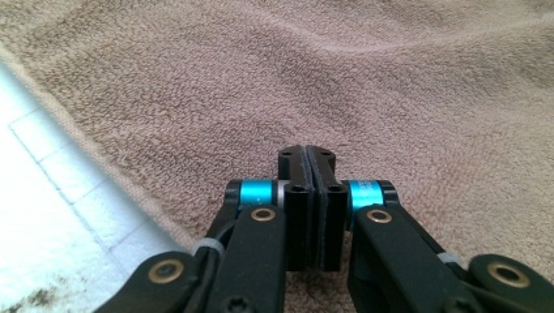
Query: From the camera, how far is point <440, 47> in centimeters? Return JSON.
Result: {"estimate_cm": 16.8}
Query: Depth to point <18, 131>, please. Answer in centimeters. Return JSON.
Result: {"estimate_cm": 11.3}
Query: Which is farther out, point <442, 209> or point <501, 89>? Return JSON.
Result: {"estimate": "point <501, 89>"}
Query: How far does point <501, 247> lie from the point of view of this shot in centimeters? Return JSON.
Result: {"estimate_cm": 9.5}
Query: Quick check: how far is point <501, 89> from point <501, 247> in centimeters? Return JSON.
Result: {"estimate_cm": 10.6}
